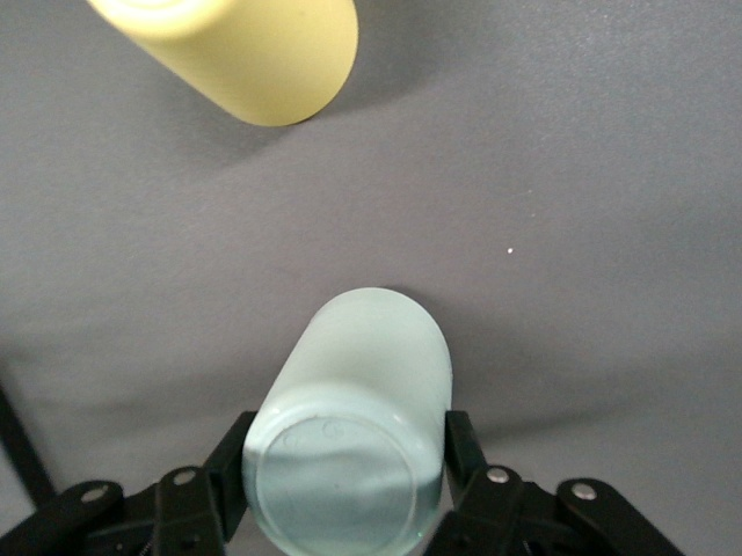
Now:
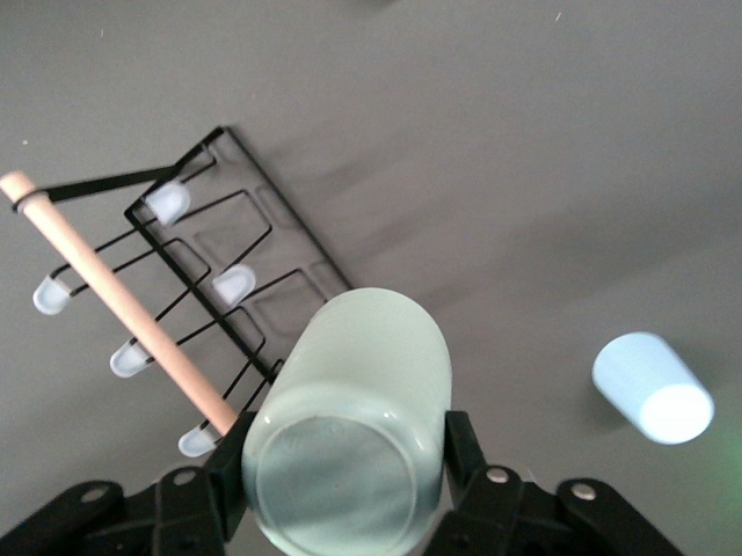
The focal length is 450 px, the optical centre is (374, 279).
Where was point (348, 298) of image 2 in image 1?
moved
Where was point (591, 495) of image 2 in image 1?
on the gripper
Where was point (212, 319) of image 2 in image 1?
out of view
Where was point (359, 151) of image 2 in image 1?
[149, 386]
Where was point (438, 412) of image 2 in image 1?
moved
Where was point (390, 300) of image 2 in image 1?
moved
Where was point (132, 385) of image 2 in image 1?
out of view
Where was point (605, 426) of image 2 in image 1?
out of view
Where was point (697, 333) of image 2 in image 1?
out of view
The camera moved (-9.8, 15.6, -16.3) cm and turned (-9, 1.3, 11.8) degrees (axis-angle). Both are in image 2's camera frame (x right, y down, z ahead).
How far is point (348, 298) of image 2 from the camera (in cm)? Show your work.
Match in image 1: it moved, so can't triangulate
Depth ≈ 19.4 cm
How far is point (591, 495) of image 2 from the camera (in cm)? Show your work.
Match in image 1: it moves with the camera, so can't triangulate
Depth ≈ 10.1 cm
